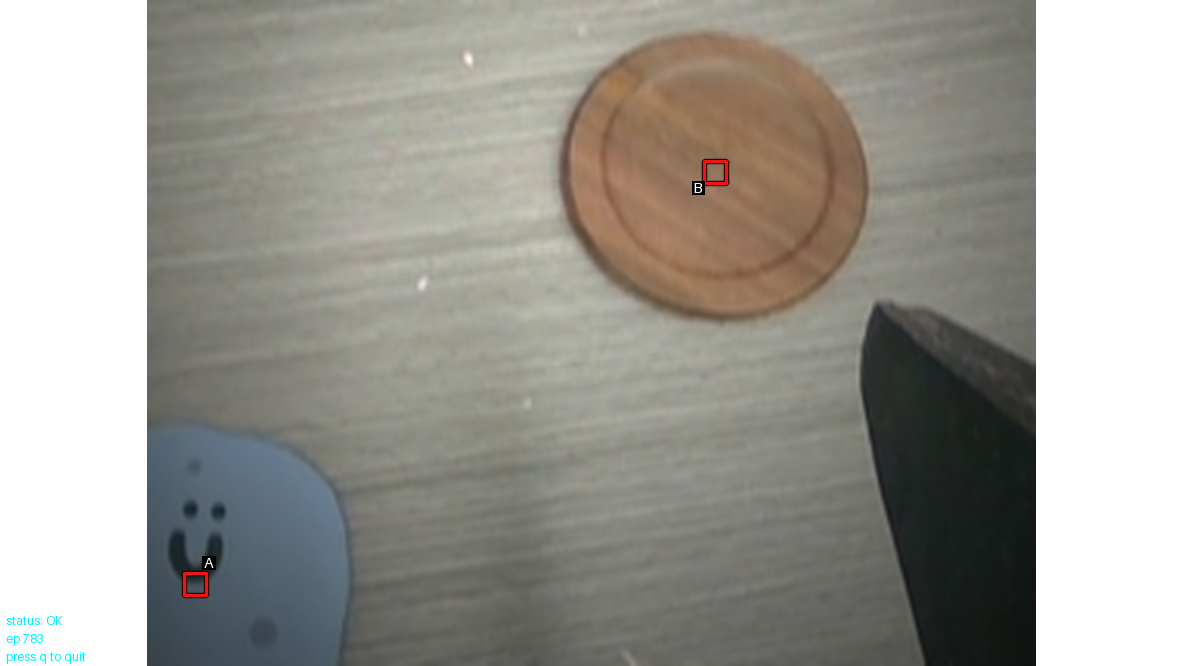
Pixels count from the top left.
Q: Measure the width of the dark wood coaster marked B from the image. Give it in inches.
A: 3.6 inches
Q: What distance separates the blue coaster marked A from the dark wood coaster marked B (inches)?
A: 7.3 inches
